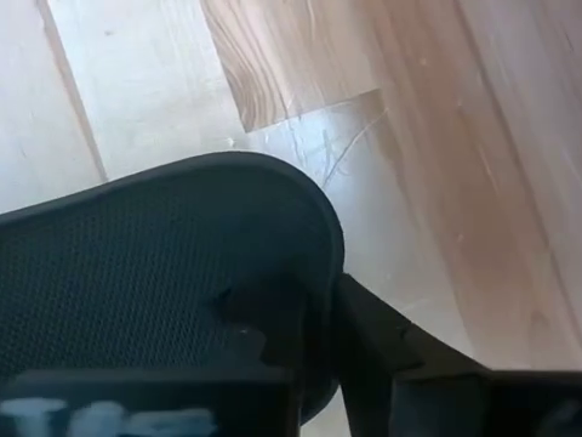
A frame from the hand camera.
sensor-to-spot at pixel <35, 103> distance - 104 mm
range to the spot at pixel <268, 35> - 110 mm
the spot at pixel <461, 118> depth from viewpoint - 116 mm
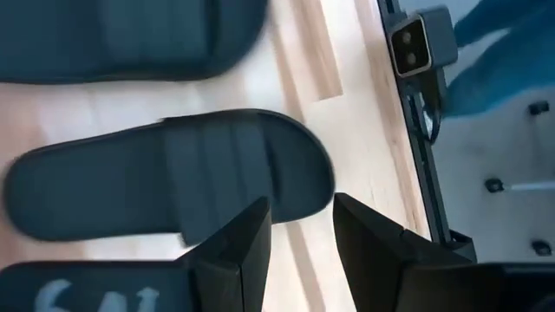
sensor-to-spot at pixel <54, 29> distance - 211 mm
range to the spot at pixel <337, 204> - 99 mm
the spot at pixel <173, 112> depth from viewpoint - 251 mm
